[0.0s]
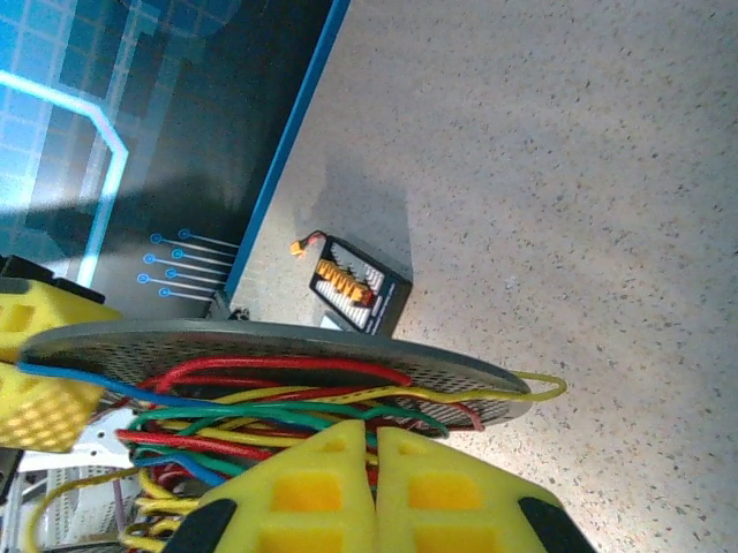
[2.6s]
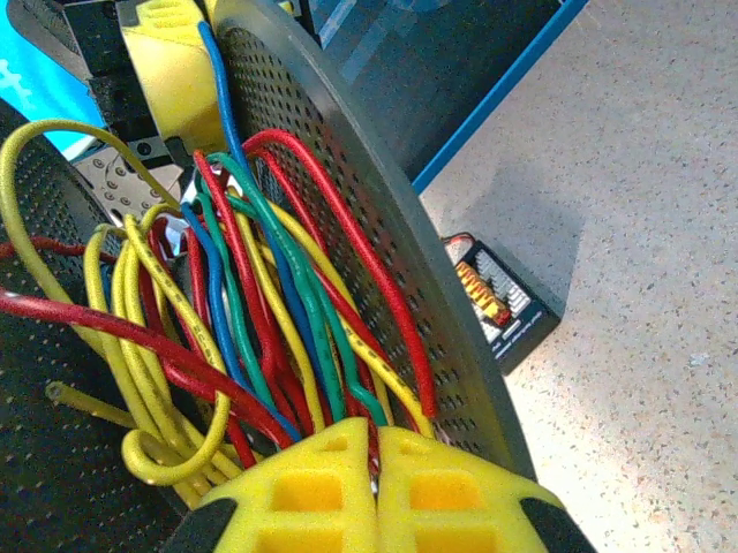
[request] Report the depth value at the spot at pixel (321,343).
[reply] About 4.3 inches.
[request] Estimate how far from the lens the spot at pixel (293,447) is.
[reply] About 3.1 inches.
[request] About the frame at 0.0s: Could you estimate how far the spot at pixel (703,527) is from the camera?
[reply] About 8.9 inches.
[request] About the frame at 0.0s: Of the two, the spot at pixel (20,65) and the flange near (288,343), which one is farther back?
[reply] The spot at pixel (20,65).
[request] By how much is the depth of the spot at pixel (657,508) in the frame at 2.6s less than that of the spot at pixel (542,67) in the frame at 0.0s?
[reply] 4.2 inches.
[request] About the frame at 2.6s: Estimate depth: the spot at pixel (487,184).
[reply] About 21.6 inches.
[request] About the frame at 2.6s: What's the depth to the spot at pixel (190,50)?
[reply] About 5.1 inches.
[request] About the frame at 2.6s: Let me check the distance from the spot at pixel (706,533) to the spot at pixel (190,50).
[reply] About 12.3 inches.
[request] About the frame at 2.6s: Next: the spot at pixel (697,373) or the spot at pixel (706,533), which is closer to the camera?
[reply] The spot at pixel (706,533).
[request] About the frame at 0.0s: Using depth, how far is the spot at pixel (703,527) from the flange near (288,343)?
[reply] About 9.7 inches.
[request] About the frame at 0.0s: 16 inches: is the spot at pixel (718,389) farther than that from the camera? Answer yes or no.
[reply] No.
